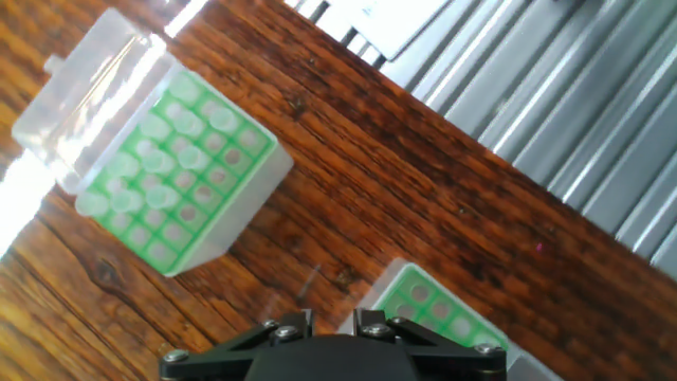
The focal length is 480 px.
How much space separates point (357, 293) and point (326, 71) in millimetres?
222

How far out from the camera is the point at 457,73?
1.559 ft

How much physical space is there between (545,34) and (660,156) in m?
0.162

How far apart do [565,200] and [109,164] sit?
40.0 centimetres

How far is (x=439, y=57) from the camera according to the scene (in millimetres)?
477

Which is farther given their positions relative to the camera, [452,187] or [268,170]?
[452,187]

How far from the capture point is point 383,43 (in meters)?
0.478

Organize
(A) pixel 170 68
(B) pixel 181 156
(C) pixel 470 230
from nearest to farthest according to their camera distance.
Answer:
(B) pixel 181 156 → (A) pixel 170 68 → (C) pixel 470 230

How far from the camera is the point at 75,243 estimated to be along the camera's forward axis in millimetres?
478

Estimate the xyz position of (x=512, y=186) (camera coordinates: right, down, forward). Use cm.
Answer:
(16.5, 0.0, 46.3)

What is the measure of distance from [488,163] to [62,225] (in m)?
0.426

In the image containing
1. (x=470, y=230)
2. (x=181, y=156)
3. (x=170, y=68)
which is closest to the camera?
(x=181, y=156)

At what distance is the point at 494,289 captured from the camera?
1.501 ft

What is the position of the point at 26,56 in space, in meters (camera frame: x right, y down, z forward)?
(-0.323, -0.133, 0.492)

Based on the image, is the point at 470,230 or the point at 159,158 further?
the point at 470,230

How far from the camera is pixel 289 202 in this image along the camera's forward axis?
0.472 m

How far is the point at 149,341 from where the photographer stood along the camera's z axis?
18.46 inches

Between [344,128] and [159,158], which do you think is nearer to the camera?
[159,158]

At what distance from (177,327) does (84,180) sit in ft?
0.608

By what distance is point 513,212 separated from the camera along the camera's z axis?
0.462m

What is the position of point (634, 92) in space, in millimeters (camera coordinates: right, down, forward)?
(285, -91, 468)

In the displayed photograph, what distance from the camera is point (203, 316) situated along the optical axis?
1.536 feet

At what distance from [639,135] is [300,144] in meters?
0.330
